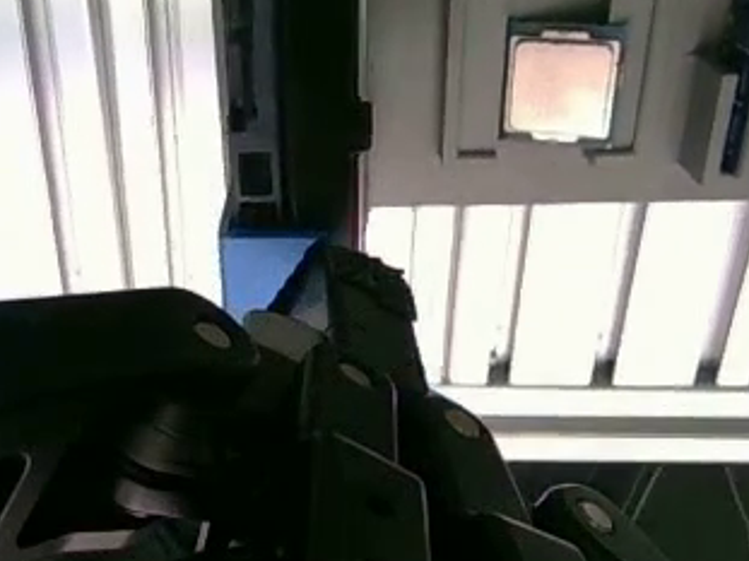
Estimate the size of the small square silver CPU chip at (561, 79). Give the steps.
Real size ≈ 3.3 cm
Edges: (555, 139), (567, 29)
Size in pixels = √((567 - 555)² + (139 - 29)²) = 111 px
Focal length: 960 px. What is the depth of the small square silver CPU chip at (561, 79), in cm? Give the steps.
Distance from the camera = focal length × real size / size in pixels = 960 × 3.3 / 111 = 28.5 cm
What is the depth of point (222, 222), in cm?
16.9
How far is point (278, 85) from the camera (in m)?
0.156
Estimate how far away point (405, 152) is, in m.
0.312
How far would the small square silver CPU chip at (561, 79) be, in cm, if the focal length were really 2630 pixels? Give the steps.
Distance from the camera = focal length × real size / size in pixels = 2630 × 3.3 / 111 = 78.2 cm
